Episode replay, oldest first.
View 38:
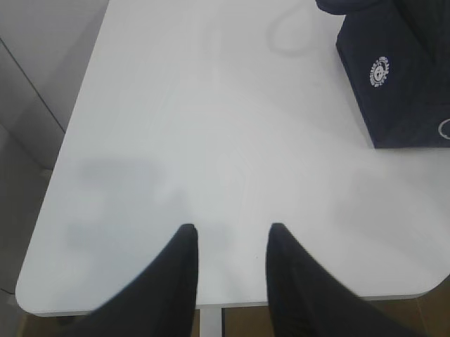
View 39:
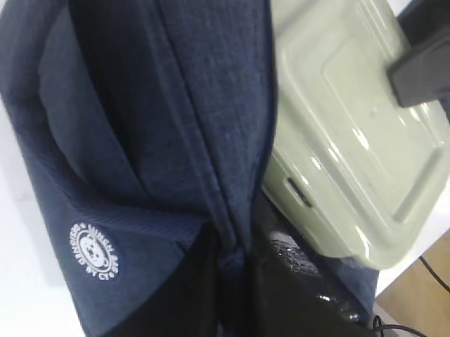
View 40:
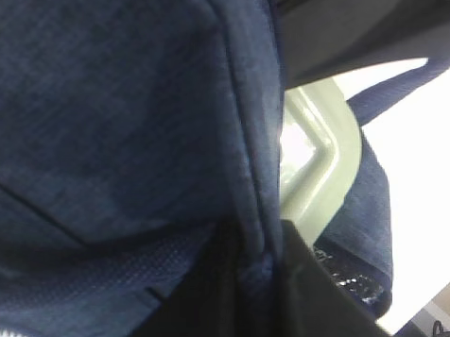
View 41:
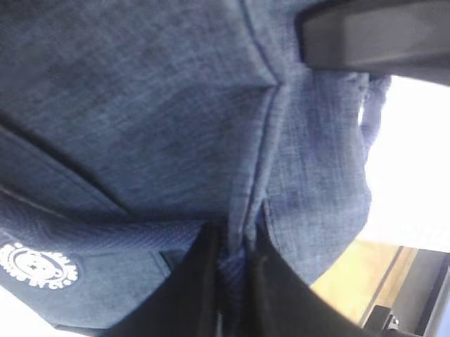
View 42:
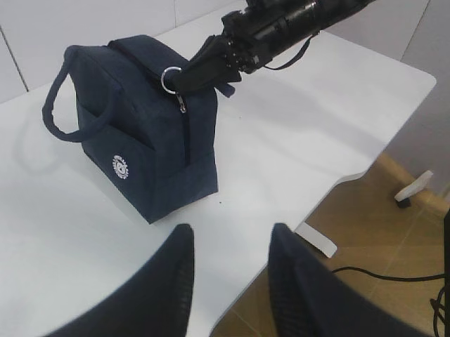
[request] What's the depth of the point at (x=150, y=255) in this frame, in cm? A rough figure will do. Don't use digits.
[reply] Forty-six centimetres.
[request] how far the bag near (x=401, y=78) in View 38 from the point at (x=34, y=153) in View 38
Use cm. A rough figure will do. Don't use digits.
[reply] One hundred twenty-six centimetres.
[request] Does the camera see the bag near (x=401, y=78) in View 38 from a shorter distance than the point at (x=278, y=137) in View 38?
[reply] Yes.
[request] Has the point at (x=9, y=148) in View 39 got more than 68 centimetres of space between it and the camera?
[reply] No.
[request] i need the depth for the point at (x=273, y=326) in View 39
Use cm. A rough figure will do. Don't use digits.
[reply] Seven centimetres.
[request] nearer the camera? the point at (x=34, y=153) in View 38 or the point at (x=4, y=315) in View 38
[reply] The point at (x=4, y=315) in View 38.
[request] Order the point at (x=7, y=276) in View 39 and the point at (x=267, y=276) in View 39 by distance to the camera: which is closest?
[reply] The point at (x=267, y=276) in View 39.
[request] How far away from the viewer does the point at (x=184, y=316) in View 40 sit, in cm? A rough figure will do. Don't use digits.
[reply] Eight centimetres.
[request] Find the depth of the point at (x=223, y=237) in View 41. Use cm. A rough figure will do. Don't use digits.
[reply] Eleven centimetres.
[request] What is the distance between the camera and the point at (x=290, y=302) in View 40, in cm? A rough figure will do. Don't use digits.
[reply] Eight centimetres.
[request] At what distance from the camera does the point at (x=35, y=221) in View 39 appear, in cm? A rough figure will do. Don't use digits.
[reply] Twenty-eight centimetres.
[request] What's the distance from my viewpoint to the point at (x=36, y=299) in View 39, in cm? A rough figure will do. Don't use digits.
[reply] Twenty-eight centimetres.
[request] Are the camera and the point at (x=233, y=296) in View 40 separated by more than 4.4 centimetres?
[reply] Yes.
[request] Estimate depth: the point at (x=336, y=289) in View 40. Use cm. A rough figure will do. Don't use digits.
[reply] Nine centimetres.
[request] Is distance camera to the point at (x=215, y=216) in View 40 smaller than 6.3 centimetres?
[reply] No.
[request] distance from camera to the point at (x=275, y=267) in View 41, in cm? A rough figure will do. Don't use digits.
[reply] Nine centimetres.
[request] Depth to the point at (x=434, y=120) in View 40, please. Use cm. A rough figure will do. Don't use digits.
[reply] Thirty-five centimetres.
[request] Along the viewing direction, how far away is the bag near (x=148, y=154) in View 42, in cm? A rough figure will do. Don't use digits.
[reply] Forty-three centimetres.
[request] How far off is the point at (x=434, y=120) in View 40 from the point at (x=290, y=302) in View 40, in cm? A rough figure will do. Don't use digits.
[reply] Thirty-one centimetres.
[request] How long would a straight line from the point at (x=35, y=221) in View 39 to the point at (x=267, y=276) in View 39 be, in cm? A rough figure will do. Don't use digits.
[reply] Twenty-six centimetres.
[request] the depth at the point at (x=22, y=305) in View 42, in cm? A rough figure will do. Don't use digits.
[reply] Forty-one centimetres.
